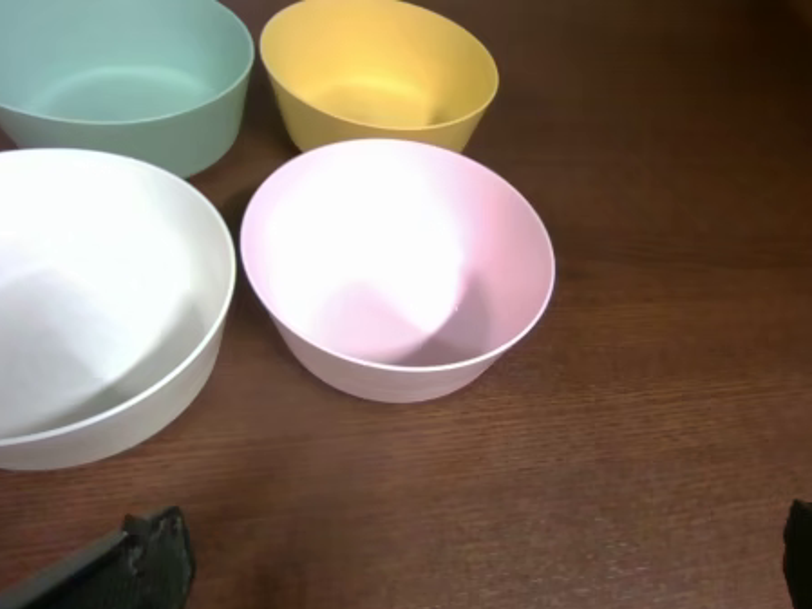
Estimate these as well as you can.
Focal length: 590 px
How should I move, left or right, to get my gripper in line with the yellow bowl at (380, 71)?

left

To center the white bowl at (67, 250) on the gripper's axis, what sideways and vertical motion is required? A rough figure will do.

left by 16 cm, up by 0 cm

What left-right and up-down translation of the end effector aligns it with the teal bowl at (107, 74), leaving depth alone? A rough figure will do.

left by 20 cm, up by 6 cm

Would you say the pink bowl at (400, 261) is less than 10 cm from the gripper's fingertips?

no

how far in front of the tool tip is the white bowl at (67, 250), along the approach
A rough figure will do.

15 cm

Where is the yellow bowl at (380, 71) vertically relative to where my hand is pointing, in the wrist camera image? A rough figure will do.

up by 6 cm

